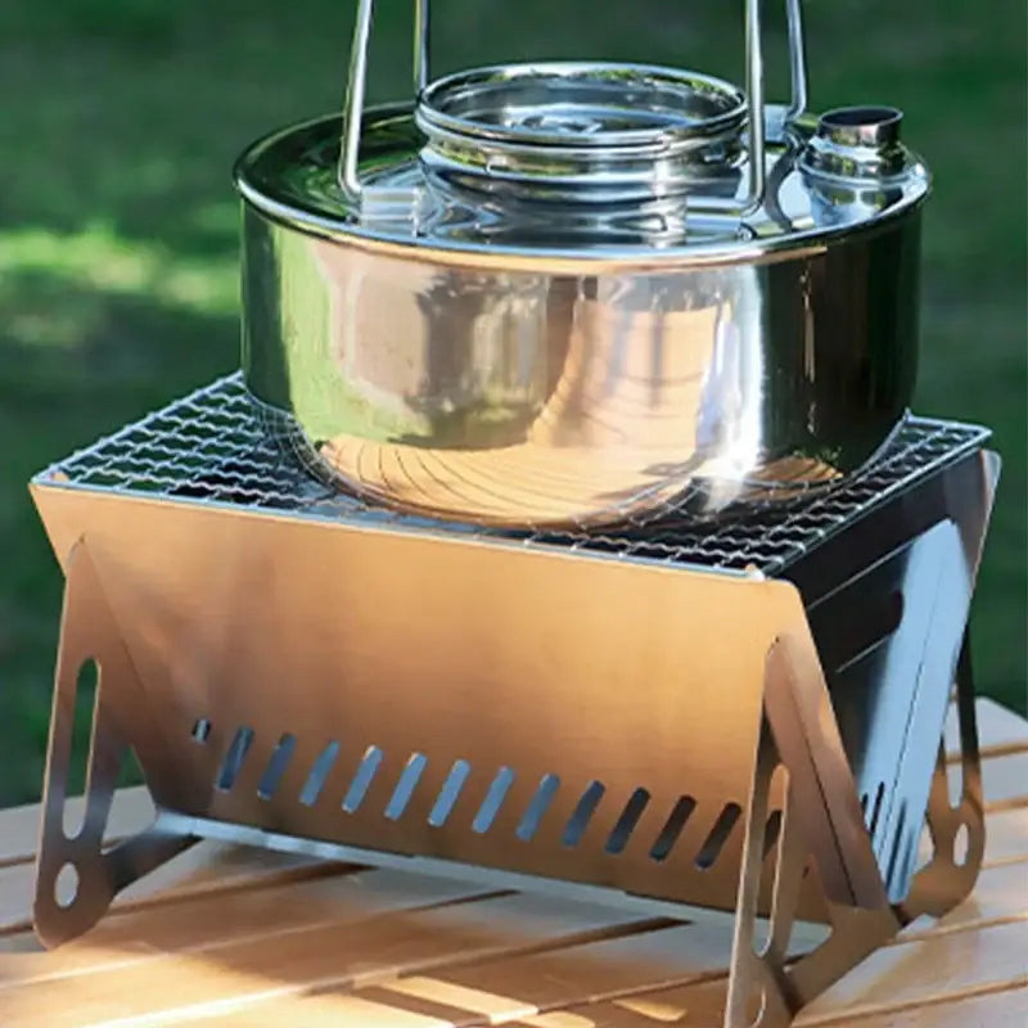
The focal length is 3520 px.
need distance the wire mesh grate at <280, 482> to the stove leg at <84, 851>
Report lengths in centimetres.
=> 9.2
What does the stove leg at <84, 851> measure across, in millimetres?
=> 34
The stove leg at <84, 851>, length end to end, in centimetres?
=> 8.3
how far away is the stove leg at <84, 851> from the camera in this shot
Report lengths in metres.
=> 0.766
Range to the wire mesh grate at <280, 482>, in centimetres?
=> 75.4
